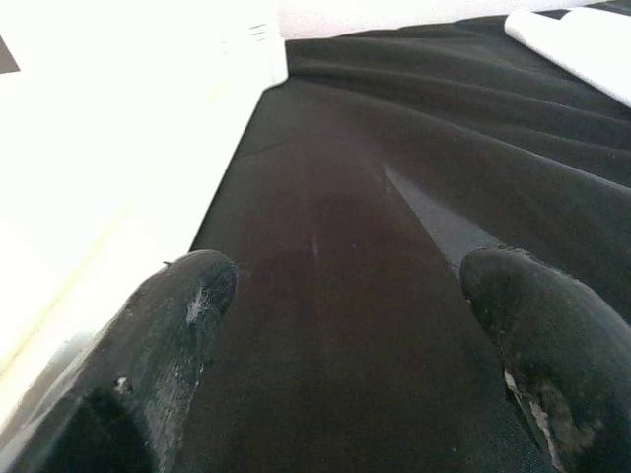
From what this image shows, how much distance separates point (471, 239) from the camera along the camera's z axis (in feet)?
0.593

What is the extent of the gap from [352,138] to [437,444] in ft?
0.676

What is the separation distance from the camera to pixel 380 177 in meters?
0.230

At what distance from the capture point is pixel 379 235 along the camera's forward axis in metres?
0.190

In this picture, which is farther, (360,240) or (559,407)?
(360,240)

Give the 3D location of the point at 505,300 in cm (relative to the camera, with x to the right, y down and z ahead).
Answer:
(3.9, 1.4, 8.2)

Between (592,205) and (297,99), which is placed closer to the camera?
(592,205)

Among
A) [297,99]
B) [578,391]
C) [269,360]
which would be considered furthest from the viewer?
[297,99]

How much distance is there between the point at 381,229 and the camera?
19.4 centimetres

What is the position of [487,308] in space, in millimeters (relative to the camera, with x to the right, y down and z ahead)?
(38, 17, 89)

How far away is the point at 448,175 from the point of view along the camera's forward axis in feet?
0.723

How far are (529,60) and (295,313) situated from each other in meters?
0.338

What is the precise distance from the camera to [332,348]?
139mm

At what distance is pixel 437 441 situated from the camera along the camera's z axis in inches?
4.14

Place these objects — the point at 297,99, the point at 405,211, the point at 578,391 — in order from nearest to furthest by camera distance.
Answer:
1. the point at 578,391
2. the point at 405,211
3. the point at 297,99

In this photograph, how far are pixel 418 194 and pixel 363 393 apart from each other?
0.404 ft

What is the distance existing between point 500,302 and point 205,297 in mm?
61

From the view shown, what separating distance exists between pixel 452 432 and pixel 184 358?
0.076 meters

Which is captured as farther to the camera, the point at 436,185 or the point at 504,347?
the point at 436,185

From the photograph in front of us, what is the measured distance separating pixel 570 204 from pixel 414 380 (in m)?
0.119

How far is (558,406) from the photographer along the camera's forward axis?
66mm

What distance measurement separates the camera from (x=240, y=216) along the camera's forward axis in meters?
0.210

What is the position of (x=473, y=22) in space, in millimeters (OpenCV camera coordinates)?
(196, -259, 493)
